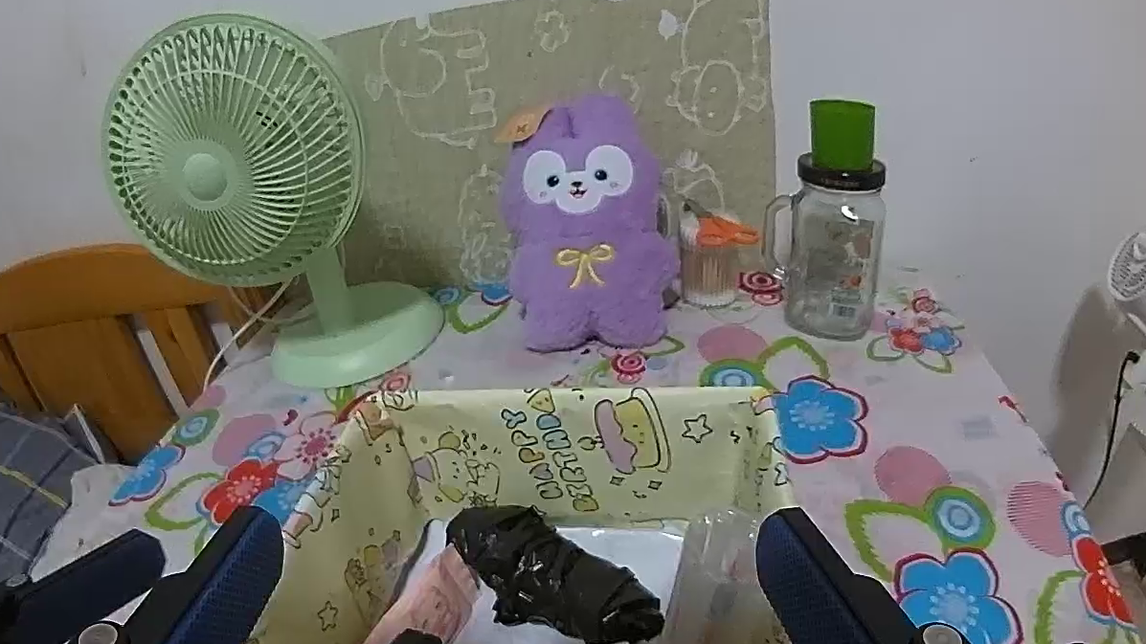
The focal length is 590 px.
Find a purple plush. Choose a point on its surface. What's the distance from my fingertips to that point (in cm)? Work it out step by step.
Where the fingertips would meet: pixel (523, 508), depth: about 12.9 cm
Purple plush: pixel (586, 237), depth: about 45.3 cm
Ahead = object depth - fingertip depth = 45.3 - 12.9 = 32.4 cm
Right of the fingertips: about 5.2 cm
Down from the fingertips: about -12.1 cm
Distance = sqrt(ahead^2 + right^2 + down^2) = sqrt(32.4^2 + 5.2^2 + (-12.1)^2) = 35.0 cm
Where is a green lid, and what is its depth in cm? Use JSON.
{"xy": [843, 136], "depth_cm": 36.1}
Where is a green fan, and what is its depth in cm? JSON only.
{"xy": [246, 189], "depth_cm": 36.4}
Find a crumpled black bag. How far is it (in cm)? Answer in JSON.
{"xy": [562, 587], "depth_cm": 25.0}
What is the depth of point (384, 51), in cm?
51.4
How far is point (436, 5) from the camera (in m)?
0.483
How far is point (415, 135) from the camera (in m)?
0.557
